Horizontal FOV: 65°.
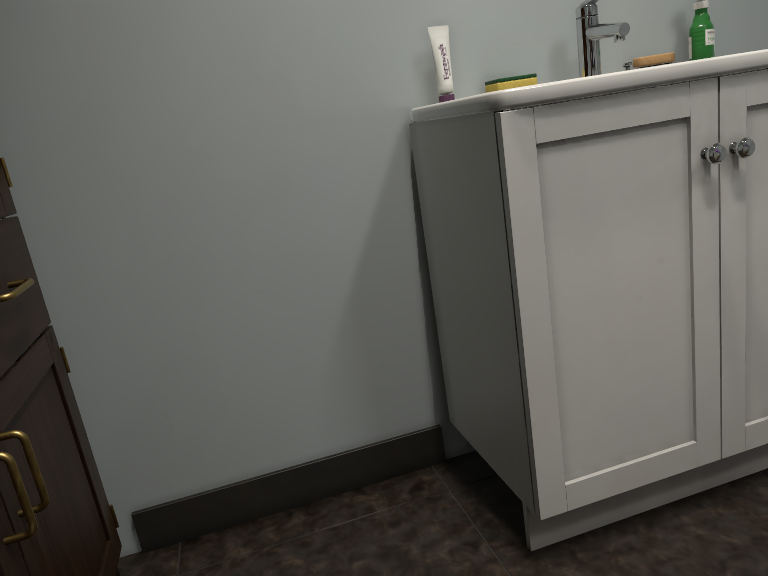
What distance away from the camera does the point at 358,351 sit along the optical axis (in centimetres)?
137.1

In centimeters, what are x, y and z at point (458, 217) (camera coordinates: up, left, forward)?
(13.3, -14.0, 113.2)

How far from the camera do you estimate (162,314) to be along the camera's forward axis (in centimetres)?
123.5

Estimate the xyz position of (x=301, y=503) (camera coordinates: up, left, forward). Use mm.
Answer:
(-501, 192, 1399)

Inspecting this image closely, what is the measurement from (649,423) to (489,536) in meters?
0.385

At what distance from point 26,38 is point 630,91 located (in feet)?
3.406

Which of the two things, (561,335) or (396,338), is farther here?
(396,338)

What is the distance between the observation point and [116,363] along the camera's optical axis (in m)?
1.230

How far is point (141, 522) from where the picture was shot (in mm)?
1304

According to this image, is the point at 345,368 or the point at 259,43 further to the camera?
the point at 345,368

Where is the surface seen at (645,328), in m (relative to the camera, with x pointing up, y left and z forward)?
(-0.071, -0.458, 1.055)

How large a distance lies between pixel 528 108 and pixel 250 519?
1063 millimetres

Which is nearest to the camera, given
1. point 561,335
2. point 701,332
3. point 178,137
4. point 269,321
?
point 561,335

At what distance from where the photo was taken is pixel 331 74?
1.226 meters

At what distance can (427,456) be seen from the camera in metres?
1.466

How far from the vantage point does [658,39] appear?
141.1 cm

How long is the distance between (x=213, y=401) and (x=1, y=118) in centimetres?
67.4

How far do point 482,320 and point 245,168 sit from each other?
0.563 meters

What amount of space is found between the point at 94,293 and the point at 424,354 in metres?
0.721

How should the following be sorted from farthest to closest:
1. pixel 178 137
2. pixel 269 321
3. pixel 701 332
pixel 269 321 → pixel 178 137 → pixel 701 332

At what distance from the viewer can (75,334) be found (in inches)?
47.13

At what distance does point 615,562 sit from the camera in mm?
1087

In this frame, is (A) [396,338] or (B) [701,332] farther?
(A) [396,338]
